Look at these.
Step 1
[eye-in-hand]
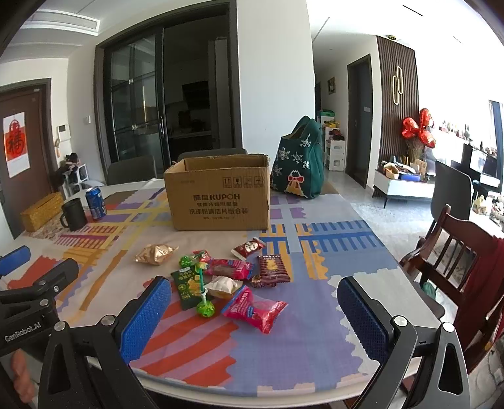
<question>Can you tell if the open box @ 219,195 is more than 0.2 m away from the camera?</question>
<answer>Yes.</answer>
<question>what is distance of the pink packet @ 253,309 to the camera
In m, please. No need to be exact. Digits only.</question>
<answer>0.23</answer>
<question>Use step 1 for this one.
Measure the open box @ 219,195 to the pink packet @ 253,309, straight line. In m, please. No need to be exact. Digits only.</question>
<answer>0.26</answer>
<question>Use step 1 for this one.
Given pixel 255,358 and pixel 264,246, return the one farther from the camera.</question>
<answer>pixel 264,246</answer>
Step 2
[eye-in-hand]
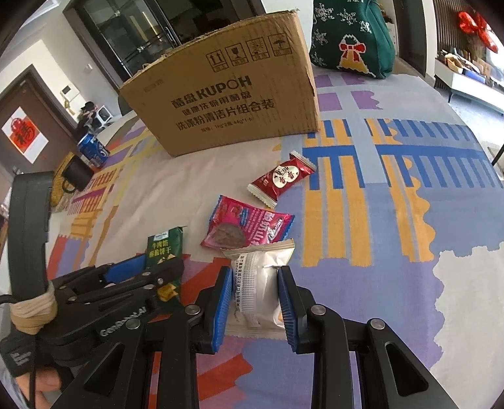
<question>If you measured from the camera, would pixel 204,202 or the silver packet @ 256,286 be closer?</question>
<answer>silver packet @ 256,286</answer>
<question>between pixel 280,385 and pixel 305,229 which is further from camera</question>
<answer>pixel 305,229</answer>
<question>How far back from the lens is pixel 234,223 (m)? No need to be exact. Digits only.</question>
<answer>0.18</answer>
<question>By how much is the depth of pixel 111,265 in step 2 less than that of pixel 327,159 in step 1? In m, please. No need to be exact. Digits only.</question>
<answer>3.48</answer>
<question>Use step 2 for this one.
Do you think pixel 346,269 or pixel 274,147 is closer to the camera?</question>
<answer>pixel 346,269</answer>
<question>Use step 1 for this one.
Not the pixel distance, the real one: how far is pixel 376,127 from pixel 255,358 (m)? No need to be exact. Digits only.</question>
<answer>2.90</answer>
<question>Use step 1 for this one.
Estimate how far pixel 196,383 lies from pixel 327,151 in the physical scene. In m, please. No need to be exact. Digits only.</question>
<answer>3.96</answer>
